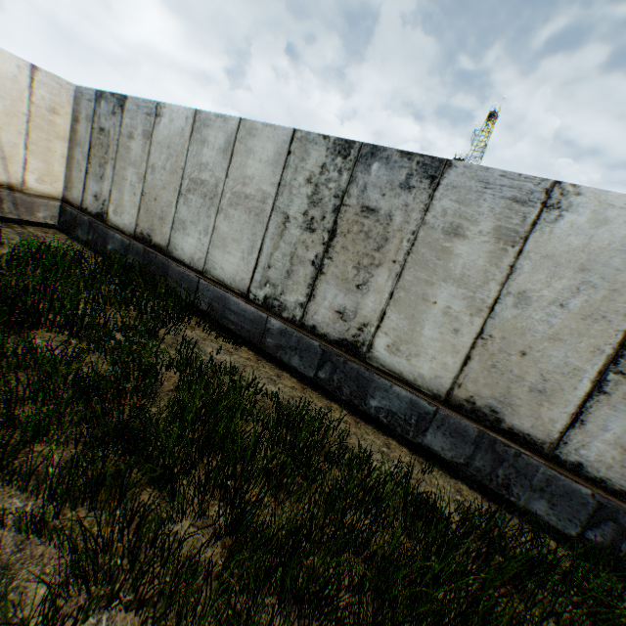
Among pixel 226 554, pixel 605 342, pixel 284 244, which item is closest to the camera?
pixel 226 554

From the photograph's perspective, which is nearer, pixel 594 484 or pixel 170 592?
pixel 170 592

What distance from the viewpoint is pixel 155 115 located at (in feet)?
21.8

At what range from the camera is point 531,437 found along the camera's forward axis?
375 centimetres

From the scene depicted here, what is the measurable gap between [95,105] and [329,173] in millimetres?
6970

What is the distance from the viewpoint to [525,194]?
3.61 metres

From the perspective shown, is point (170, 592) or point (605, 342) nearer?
point (170, 592)

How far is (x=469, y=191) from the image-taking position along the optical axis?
153 inches

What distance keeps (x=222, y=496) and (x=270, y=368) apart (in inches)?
108

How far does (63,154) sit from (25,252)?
401cm

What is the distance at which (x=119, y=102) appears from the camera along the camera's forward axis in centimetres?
721

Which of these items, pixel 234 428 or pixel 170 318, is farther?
pixel 170 318

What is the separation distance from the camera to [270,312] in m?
5.52

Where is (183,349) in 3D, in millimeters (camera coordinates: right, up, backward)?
(-1936, -548, -4676)

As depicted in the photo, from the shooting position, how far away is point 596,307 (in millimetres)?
3379

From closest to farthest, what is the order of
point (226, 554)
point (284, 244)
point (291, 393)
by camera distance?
point (226, 554)
point (291, 393)
point (284, 244)

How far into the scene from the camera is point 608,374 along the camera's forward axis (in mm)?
3365

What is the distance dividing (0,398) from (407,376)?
4452mm

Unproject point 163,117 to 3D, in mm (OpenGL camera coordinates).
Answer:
(-3105, 4062, -6516)

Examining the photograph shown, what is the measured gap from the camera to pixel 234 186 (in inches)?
225

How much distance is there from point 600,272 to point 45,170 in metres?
11.7

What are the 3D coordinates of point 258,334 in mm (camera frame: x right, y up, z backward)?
(-976, -378, -5629)

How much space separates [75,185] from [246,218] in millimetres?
6111
